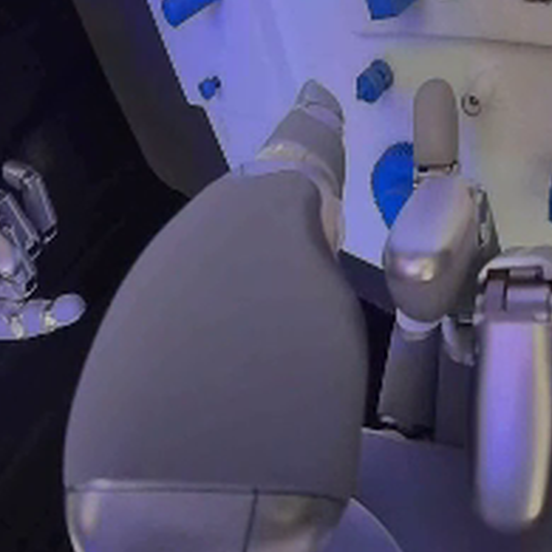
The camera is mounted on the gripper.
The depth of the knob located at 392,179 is 19.4 centimeters.
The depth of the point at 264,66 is 21.8 centimeters.
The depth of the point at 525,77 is 11.8 centimeters.
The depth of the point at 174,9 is 18.8 centimeters.
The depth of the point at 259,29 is 20.2 centimeters.
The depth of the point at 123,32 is 35.1 centimeters.
